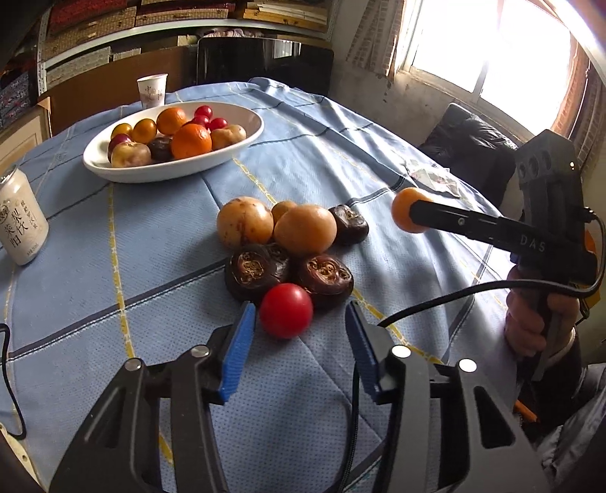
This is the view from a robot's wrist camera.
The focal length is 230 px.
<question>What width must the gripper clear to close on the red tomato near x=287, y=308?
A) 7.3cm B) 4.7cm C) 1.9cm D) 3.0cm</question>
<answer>D</answer>
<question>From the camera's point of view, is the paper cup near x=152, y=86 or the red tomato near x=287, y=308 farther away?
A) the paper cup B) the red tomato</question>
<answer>A</answer>
